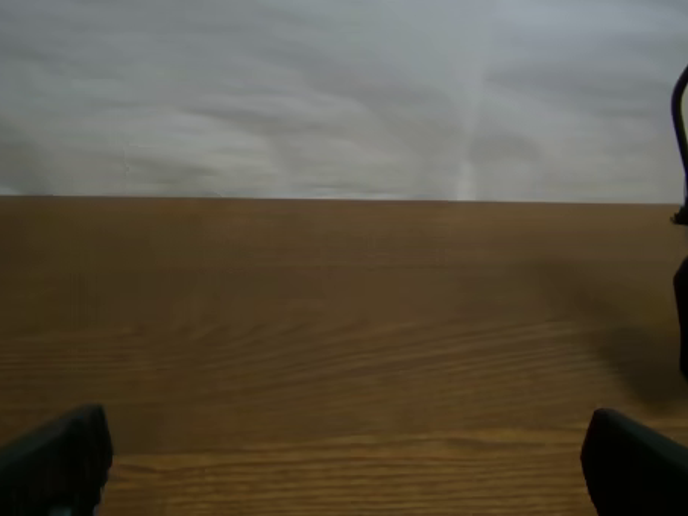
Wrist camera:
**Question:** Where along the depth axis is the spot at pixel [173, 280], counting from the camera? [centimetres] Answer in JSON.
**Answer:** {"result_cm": 46.2}

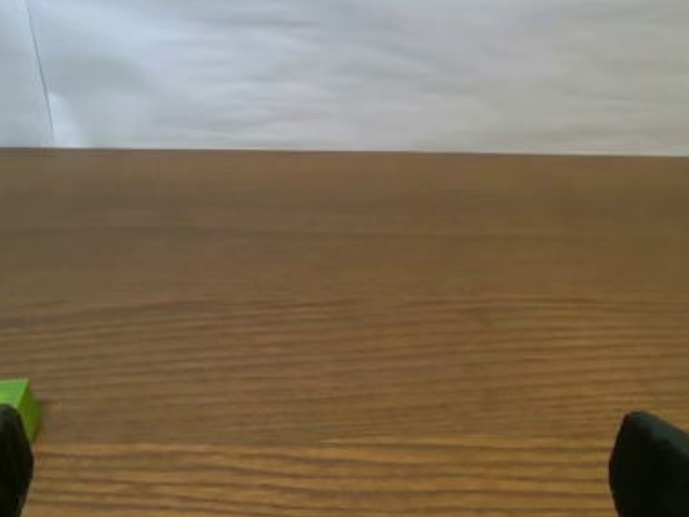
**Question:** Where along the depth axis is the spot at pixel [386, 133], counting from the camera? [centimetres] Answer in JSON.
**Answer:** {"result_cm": 64.7}

